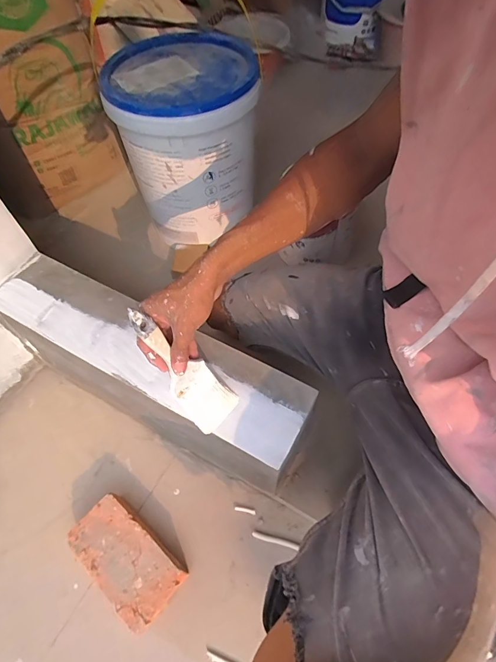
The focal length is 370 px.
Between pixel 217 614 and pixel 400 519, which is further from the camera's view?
pixel 217 614

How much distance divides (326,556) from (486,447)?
0.189 meters

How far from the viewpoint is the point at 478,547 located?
343 mm

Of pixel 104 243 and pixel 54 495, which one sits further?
pixel 104 243

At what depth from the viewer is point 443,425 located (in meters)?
0.345

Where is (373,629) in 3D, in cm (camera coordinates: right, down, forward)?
(10.6, 25.3, 31.8)

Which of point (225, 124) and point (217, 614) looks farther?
point (225, 124)

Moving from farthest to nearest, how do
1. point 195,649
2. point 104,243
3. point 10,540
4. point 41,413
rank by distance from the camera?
1. point 104,243
2. point 41,413
3. point 10,540
4. point 195,649

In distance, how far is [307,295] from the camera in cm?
57.7

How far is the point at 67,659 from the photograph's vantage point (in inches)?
22.58

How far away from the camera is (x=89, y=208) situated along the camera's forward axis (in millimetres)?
1051

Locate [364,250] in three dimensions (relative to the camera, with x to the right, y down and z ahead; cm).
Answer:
(30.5, -21.1, 98.9)

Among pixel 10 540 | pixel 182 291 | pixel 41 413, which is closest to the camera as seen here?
pixel 182 291

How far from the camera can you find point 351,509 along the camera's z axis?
1.343 feet

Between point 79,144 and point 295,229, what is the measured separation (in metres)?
0.785

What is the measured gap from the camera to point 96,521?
626mm

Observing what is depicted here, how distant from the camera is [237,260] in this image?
46.0cm

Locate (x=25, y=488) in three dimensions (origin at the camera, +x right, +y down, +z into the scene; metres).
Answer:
(-0.432, 0.304, 0.717)

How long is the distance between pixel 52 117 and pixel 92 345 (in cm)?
66.5

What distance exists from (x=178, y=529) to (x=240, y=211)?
0.683 metres

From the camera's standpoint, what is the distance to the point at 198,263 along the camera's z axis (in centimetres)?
44.6

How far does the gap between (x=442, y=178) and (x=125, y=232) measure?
3.053 feet

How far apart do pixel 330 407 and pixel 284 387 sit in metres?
0.218
